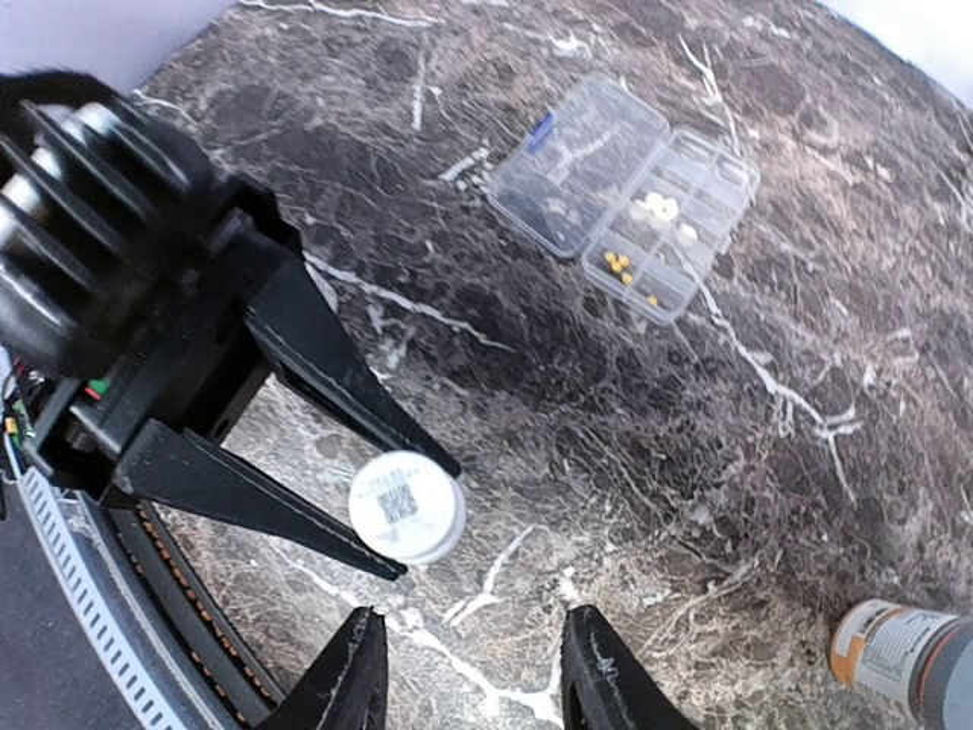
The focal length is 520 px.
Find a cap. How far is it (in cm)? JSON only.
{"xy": [406, 505], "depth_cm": 11.8}
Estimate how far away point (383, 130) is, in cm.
35.8
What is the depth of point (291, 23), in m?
0.429
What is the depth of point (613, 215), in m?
0.290
